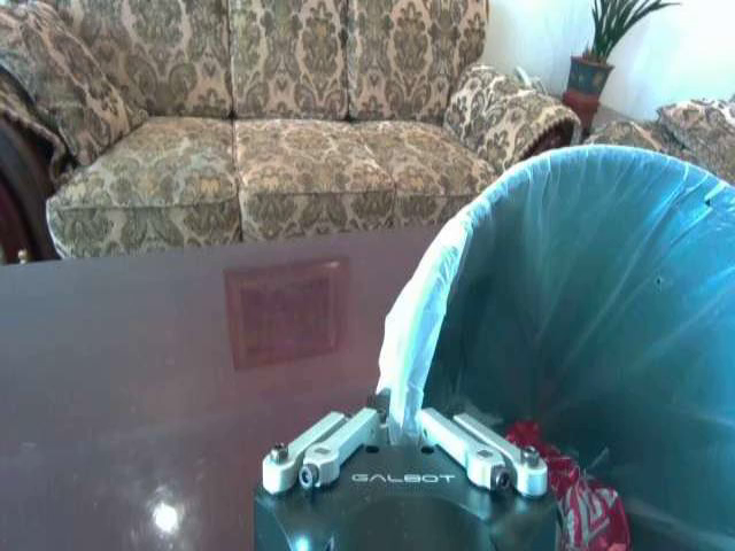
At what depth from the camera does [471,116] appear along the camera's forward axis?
1779mm

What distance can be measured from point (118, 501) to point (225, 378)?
7.52 inches

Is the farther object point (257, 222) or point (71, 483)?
point (257, 222)

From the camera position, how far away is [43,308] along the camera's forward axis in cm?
67.7

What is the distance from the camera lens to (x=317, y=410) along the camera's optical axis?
588 mm

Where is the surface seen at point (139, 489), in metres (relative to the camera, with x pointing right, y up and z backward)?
(-0.295, -0.200, -0.470)

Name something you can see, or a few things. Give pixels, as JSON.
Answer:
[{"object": "can", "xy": [580, 499]}]

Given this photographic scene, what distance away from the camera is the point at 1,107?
98.3 centimetres

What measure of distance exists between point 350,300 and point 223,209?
0.623 metres

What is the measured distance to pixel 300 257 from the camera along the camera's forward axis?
0.895 m

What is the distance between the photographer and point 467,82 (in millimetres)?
1875

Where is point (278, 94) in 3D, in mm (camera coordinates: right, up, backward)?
(-412, 608, -1639)

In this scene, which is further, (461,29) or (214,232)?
(461,29)

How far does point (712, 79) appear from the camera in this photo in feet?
7.676

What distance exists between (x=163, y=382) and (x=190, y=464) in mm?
140

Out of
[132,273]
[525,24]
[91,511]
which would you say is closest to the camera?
[91,511]

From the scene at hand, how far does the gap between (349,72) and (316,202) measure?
2.312 feet

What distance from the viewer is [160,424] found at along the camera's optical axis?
0.538 meters
